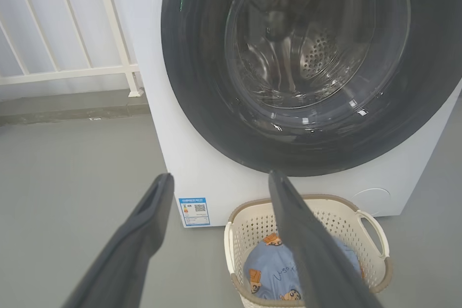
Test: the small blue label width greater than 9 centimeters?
No.
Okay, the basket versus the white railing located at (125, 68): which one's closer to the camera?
basket
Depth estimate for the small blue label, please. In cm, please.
61
